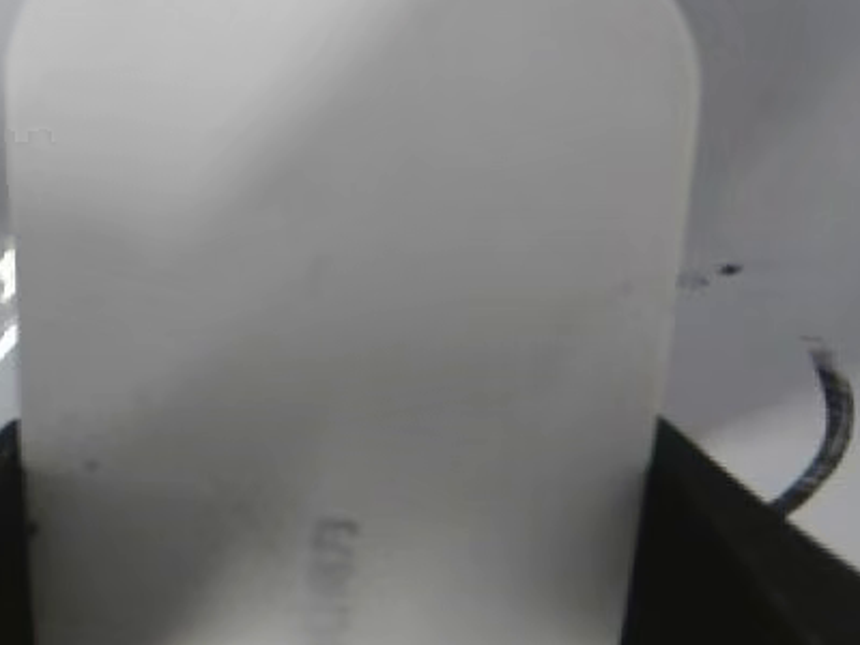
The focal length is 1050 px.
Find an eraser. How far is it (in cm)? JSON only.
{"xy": [342, 261], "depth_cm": 10.0}
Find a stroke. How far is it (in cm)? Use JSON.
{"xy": [830, 420], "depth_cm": 14.4}
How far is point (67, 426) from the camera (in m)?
0.104
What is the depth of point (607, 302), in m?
0.100
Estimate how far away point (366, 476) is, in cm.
10.5
